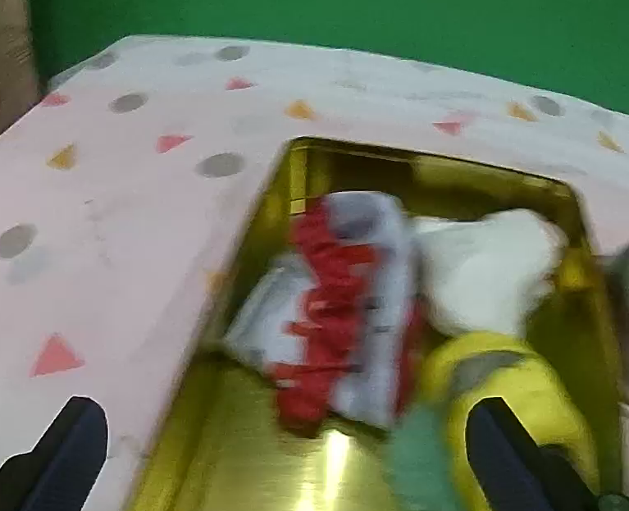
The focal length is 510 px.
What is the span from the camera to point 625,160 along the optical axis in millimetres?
373

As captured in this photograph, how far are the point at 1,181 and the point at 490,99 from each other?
42.0 centimetres

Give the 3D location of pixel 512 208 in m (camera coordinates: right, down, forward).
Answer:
(0.120, -0.028, 0.288)

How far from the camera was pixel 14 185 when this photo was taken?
332 millimetres

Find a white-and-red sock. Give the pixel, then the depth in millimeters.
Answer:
(338, 315), 228 millimeters

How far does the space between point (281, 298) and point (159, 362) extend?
0.223ft

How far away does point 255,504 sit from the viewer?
190 millimetres

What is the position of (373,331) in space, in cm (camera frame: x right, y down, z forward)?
(2.5, 3.2, 21.4)

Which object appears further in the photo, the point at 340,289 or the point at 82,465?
the point at 340,289

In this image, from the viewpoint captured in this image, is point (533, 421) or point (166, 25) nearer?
point (533, 421)

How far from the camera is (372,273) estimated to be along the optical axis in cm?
23.2

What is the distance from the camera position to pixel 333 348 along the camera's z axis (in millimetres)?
214

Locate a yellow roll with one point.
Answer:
(511, 389)

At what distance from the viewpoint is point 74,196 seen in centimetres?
32.2

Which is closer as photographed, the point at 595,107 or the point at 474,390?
the point at 474,390

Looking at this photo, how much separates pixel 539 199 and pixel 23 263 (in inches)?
12.41

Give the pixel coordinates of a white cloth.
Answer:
(486,266)

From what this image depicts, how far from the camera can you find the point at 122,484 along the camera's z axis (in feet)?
0.627

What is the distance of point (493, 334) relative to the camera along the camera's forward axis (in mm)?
190

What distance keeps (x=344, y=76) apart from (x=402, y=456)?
35.2 cm
